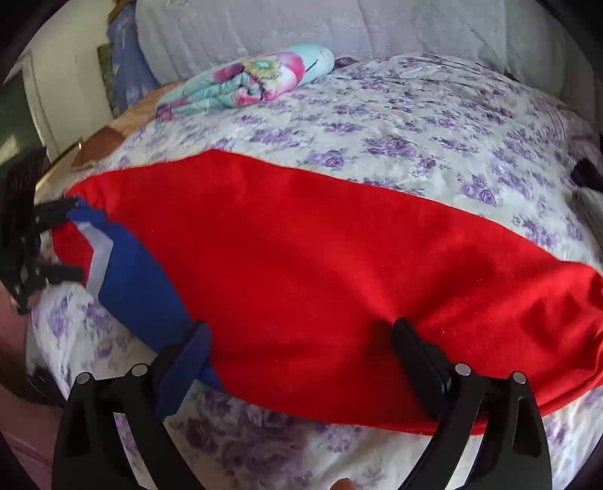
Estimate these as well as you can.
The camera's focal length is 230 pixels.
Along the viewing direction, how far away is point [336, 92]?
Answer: approx. 43.6 centimetres
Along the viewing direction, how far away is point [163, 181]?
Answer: approx. 20.6 centimetres
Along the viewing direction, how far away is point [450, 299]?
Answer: approx. 10.3 centimetres
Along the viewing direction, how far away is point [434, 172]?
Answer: approx. 19.2 centimetres
